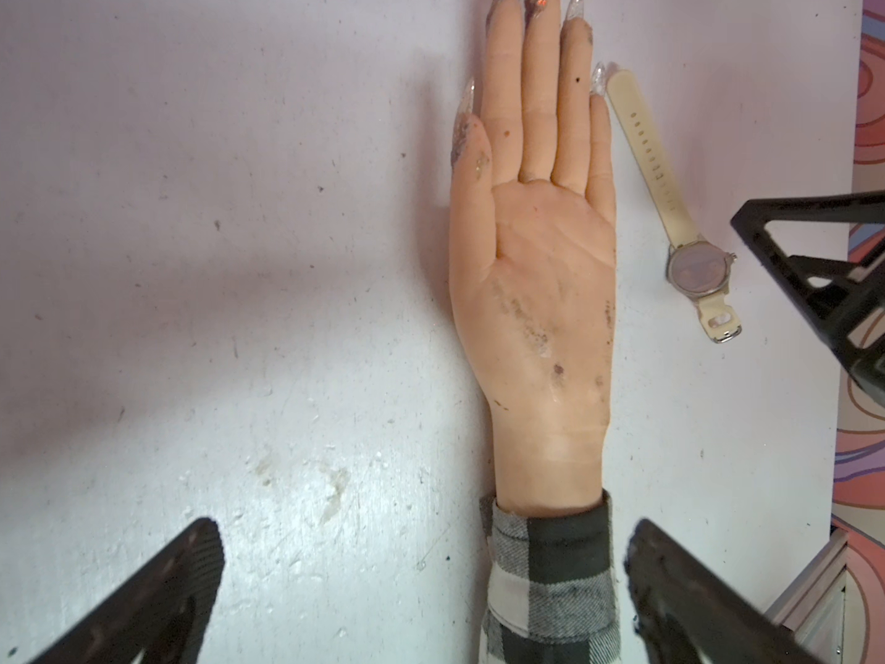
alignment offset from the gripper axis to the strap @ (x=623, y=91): right 0.115 meters, then up 0.085 meters
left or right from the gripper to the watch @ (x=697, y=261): right
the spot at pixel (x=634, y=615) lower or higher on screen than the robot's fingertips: lower
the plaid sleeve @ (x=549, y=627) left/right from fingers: right 0.052 meters
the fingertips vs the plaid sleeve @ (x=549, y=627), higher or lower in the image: higher
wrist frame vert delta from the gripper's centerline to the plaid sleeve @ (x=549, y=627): down 0.086 meters
